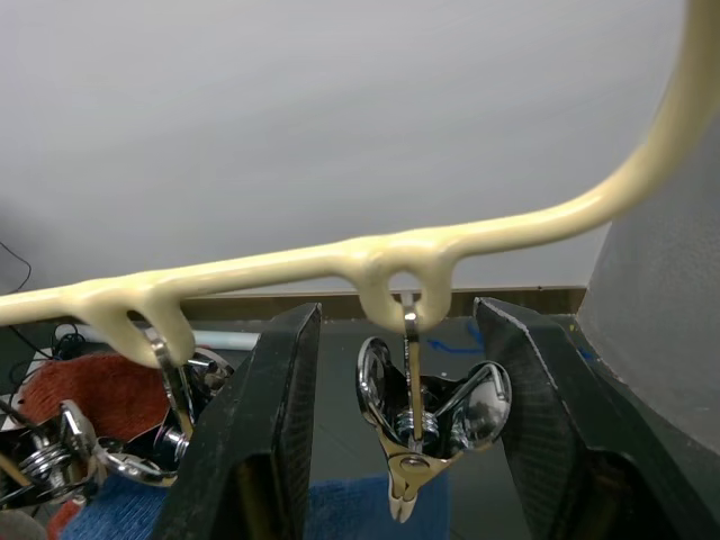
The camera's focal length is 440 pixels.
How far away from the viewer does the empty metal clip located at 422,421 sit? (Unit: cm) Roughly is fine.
approximately 9 cm
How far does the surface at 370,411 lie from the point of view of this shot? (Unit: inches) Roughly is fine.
approximately 4 in
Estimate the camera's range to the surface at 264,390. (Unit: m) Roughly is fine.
approximately 0.07 m
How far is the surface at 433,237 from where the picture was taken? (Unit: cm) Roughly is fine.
approximately 9 cm
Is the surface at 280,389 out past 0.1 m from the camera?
no
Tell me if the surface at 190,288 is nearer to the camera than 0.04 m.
no
